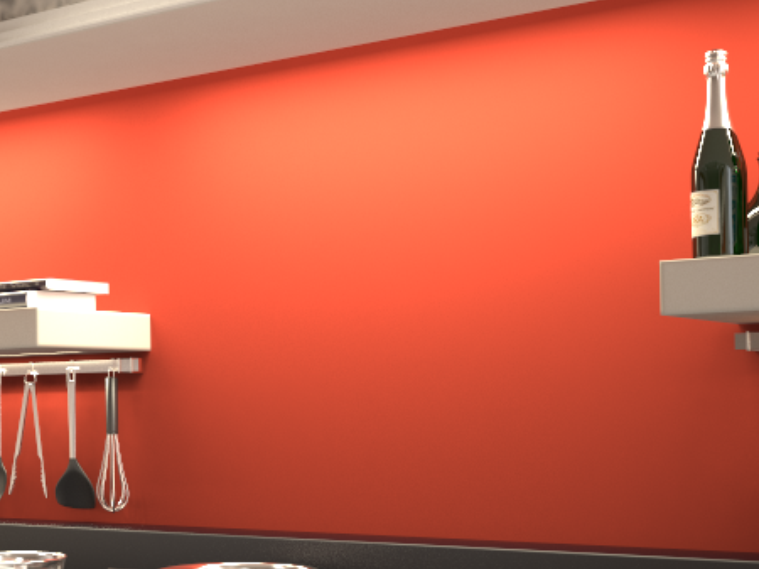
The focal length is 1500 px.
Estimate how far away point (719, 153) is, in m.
2.281
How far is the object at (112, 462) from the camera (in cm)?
338.0
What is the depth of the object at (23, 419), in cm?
354.2
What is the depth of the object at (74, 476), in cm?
347.0
